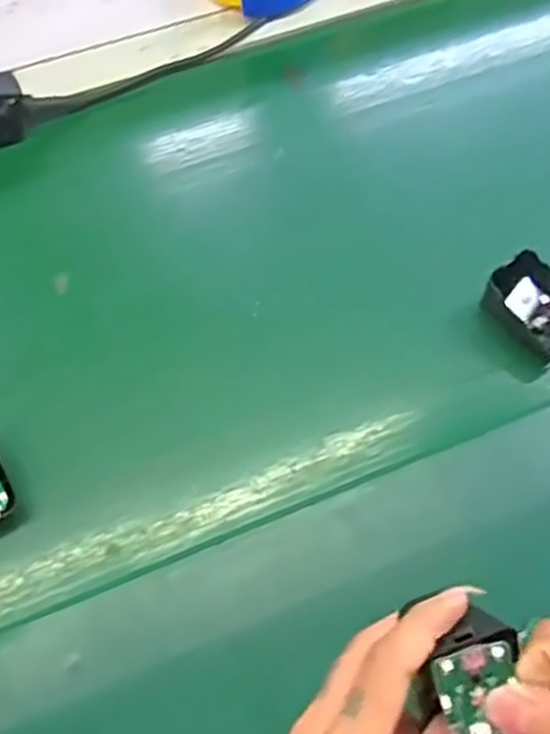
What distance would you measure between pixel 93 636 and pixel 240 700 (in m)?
0.089

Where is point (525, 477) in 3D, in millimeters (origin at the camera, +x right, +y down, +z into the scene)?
(155, 67, 471)

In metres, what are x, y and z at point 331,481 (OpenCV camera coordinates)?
(0.035, 0.072, 0.479)

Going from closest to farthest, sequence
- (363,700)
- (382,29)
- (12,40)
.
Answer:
(363,700) < (12,40) < (382,29)

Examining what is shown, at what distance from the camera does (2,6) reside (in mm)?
671

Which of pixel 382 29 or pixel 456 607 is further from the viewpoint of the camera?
pixel 382 29

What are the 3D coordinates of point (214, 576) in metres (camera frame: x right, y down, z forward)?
(-0.036, 0.122, 0.442)

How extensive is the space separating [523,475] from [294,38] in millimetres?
490

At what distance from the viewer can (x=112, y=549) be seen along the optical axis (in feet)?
1.492

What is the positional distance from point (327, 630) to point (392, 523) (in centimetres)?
7.2

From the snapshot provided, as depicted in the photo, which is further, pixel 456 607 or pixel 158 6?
pixel 158 6

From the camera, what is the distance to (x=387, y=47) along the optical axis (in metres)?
0.742

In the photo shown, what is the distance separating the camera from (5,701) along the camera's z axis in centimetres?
41.0

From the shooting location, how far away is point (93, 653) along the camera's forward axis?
16.51 inches

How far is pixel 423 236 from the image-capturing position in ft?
3.432

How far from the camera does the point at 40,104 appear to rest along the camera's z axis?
57.9 centimetres

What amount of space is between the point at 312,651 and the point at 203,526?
95 millimetres

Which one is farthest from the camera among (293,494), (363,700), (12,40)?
(12,40)

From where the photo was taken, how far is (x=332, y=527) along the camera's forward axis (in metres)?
0.454

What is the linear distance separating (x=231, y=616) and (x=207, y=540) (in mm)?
46

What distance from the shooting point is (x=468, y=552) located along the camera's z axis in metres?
0.450

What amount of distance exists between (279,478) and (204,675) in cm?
12.0

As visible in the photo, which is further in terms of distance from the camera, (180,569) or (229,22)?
(229,22)
